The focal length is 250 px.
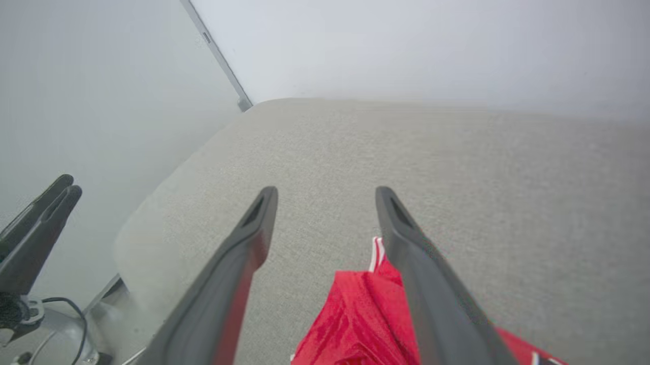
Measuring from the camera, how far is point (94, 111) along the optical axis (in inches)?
29.22

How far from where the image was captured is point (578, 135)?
28.5 cm

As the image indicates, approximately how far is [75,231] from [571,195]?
1.187m

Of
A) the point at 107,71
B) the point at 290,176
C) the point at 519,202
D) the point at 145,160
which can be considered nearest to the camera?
the point at 519,202

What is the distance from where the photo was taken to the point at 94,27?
685 mm

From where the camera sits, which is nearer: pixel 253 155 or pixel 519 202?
pixel 519 202

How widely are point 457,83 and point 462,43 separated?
85 mm

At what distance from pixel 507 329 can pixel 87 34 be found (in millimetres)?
1095

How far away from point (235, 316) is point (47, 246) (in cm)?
21.4

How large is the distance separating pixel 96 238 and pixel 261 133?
762mm

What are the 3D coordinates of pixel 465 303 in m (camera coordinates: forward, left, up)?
(0.061, -0.035, -0.031)

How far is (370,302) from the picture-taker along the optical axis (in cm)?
19.0

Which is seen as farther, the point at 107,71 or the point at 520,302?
the point at 107,71

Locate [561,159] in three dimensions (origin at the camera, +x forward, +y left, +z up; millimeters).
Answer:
(266, -264, 23)

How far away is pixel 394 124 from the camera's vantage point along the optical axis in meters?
0.406

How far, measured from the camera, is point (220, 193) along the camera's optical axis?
43.1 cm

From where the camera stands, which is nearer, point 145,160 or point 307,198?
point 307,198

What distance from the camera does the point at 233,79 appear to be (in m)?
1.042

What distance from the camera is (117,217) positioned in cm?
85.5

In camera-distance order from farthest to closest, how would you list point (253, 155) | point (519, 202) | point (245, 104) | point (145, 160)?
point (245, 104) → point (145, 160) → point (253, 155) → point (519, 202)

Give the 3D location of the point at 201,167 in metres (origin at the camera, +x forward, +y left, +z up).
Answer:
(0.528, 0.258, 0.027)

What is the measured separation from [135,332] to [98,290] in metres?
0.242

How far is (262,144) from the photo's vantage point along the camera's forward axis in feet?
1.636
